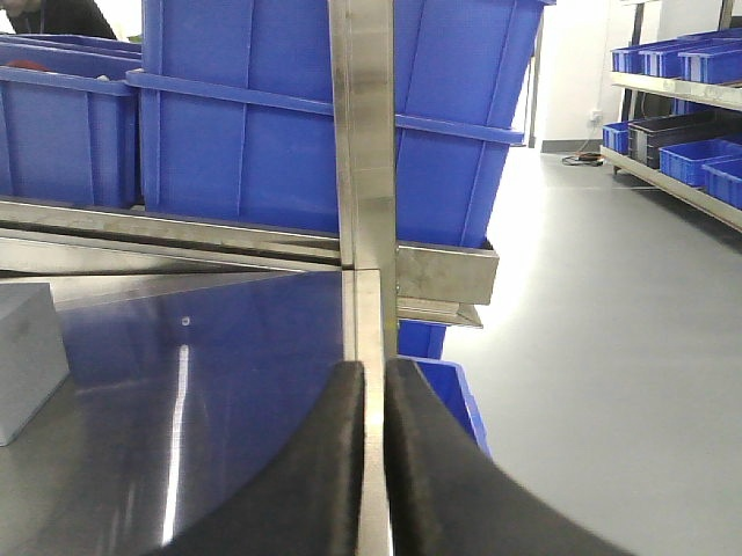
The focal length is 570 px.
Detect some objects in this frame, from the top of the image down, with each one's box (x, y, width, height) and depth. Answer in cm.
1. blue plastic bin: [143, 0, 412, 127]; 67.3 cm
2. blue plastic bin: [678, 41, 64, 42]; 297.6 cm
3. blue plastic bin: [0, 42, 139, 165]; 70.7 cm
4. blue plastic bin: [129, 72, 393, 176]; 71.3 cm
5. blue plastic bin: [660, 139, 82, 47]; 325.3 cm
6. blue plastic bin: [703, 158, 39, 51]; 287.4 cm
7. gray box: [0, 284, 68, 162]; 40.9 cm
8. blue plastic bin: [414, 358, 76, 97]; 124.3 cm

